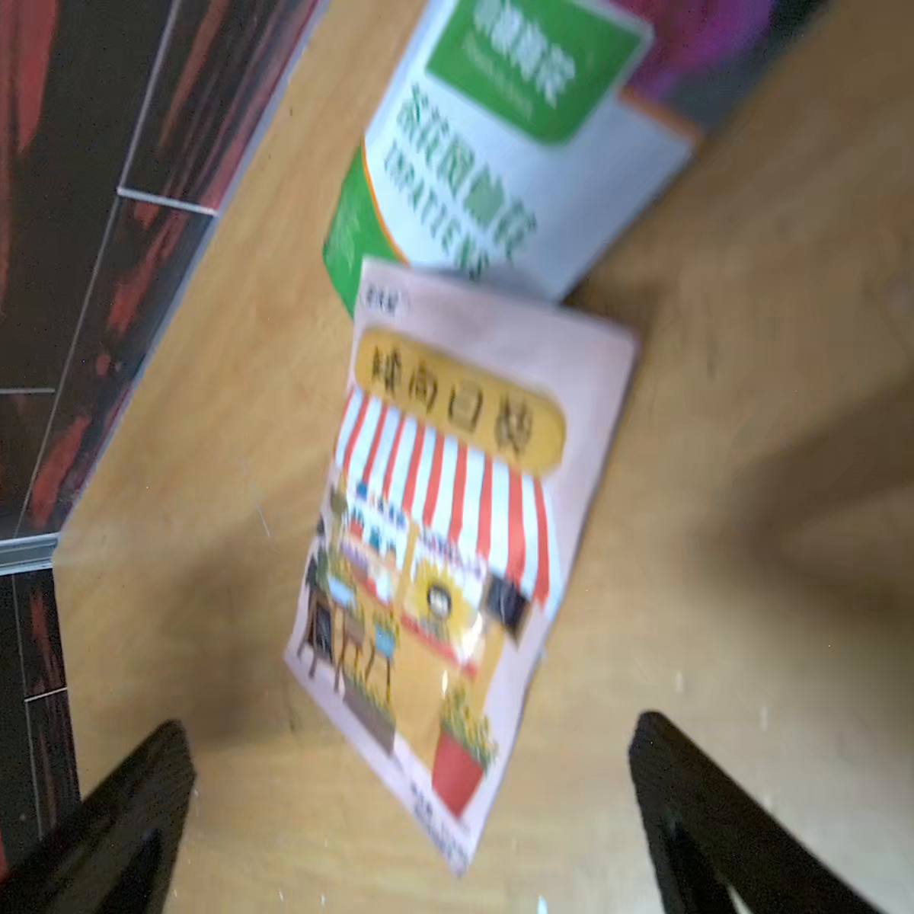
Along the gripper's pointing direction, the orange illustrated seed packet located at <449, 538> lies ahead of the fingertips by 7 centimeters.
Horizontally, the orange illustrated seed packet located at <449, 538> is offset from the gripper to the right.
